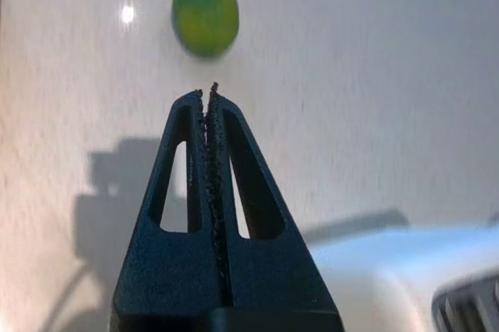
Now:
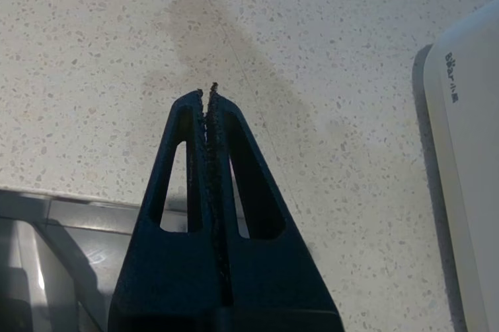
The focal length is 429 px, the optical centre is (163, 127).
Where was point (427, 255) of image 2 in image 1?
out of view
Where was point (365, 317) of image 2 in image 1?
out of view
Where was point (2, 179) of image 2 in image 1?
out of view
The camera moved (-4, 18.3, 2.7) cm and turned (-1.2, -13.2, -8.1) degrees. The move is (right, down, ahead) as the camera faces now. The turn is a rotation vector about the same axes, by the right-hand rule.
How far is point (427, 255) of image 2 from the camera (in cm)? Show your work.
Same point in image 1: out of view, so can't triangulate
Depth ≈ 29.4 cm
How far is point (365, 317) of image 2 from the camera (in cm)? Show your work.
Same point in image 1: out of view, so can't triangulate
Depth ≈ 27.9 cm
